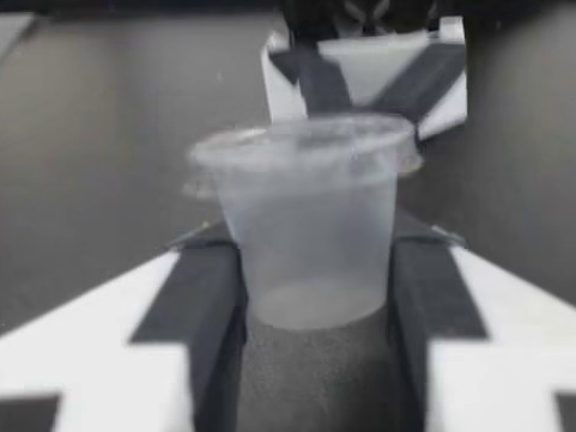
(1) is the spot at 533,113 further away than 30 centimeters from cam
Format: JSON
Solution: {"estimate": true}
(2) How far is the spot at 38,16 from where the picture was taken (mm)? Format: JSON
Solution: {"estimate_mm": 590}
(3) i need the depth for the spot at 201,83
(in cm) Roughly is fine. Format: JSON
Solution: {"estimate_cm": 46}
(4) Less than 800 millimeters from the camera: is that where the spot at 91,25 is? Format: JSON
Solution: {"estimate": true}
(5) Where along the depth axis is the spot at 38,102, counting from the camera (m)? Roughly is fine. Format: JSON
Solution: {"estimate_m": 0.45}
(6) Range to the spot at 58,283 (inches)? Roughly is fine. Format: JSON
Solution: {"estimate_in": 12}
